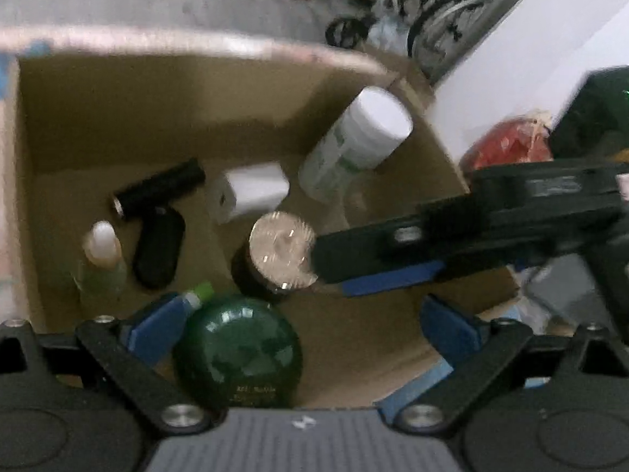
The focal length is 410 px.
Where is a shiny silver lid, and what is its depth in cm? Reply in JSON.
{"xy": [283, 248], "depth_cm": 29.8}
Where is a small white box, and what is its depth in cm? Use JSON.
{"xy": [253, 188], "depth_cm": 31.2}
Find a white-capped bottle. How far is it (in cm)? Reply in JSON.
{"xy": [354, 142], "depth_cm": 34.2}
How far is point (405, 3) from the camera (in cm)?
145.9
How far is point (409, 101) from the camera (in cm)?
36.2
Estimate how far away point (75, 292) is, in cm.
25.3
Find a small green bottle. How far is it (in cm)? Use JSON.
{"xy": [104, 261], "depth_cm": 21.5}
